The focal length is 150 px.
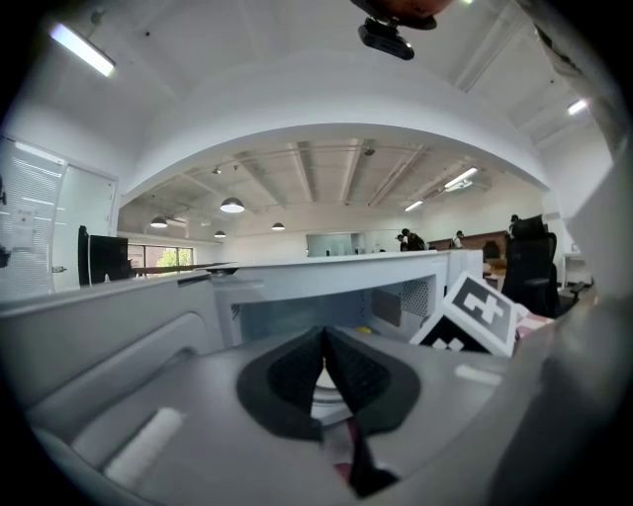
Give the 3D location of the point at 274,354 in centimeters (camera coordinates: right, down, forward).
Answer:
(-2.1, 4.9, 6.3)

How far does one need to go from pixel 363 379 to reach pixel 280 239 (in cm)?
503.3

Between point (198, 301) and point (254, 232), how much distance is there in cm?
529.0

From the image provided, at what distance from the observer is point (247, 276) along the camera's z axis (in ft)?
0.39

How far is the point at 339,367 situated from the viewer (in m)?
0.09

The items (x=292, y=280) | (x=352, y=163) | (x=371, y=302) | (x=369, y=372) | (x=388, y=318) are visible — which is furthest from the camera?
(x=352, y=163)

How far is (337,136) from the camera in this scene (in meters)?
1.18

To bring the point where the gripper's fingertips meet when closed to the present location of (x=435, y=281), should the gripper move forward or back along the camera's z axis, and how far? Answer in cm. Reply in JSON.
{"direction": "forward", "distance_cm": 8.9}

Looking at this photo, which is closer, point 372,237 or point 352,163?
point 352,163

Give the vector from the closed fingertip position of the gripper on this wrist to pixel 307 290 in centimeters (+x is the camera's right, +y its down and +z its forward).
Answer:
(-1.9, -2.0, 2.6)

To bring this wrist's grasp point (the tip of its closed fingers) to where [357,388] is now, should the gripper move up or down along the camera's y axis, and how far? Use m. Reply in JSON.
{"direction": "down", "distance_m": 0.026}

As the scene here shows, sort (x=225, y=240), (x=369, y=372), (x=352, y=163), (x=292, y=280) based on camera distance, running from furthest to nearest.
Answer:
(x=225, y=240) > (x=352, y=163) > (x=292, y=280) > (x=369, y=372)

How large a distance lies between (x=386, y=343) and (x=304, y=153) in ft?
11.33

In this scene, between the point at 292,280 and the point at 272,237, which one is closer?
the point at 292,280

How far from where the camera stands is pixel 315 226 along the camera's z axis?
16.430ft

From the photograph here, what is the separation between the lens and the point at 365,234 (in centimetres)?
501.4

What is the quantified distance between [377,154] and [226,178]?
3.50 m

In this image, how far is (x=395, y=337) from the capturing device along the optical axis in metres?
0.28

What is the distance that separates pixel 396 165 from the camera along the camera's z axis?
3.08 m

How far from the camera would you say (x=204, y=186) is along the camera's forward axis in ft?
9.72

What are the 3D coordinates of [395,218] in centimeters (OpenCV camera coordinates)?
(281.2, -128.6, 507.0)

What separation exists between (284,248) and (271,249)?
438mm

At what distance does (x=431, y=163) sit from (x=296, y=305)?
14.301 feet

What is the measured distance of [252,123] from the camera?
104.7 cm

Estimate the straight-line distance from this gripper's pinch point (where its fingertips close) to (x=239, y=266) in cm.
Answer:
8.6

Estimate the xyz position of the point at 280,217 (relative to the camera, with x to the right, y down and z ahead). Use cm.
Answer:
(-131.2, -123.3, 495.6)

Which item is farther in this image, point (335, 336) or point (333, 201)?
point (333, 201)
